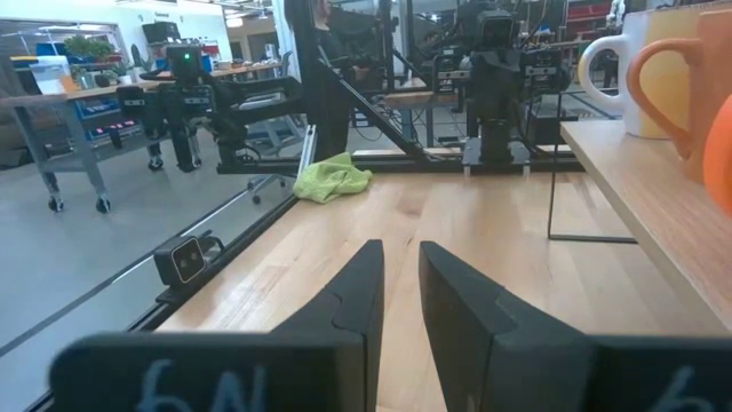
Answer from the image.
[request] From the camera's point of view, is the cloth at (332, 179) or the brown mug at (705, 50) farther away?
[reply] cloth
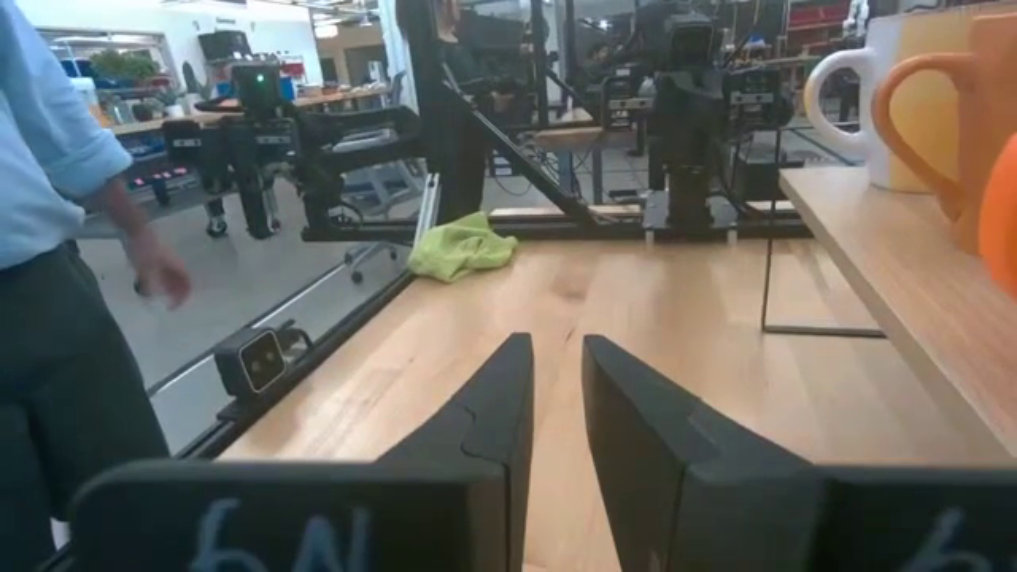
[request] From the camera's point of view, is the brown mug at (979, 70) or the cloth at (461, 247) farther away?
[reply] cloth
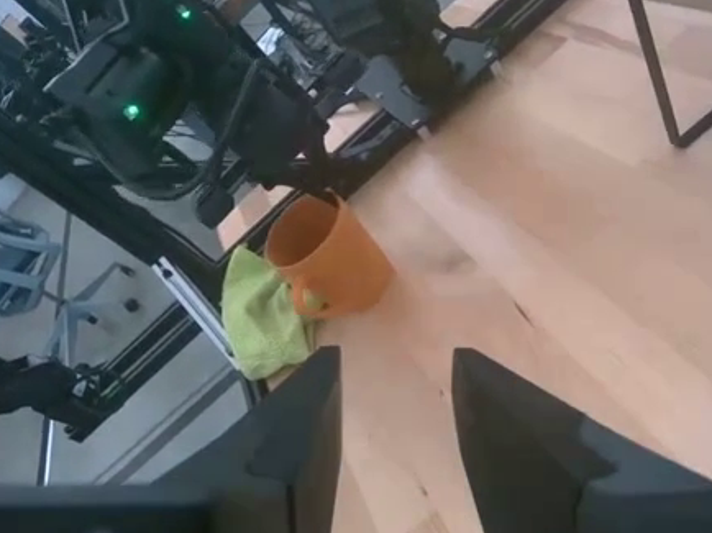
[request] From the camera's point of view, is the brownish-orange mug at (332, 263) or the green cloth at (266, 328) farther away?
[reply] green cloth
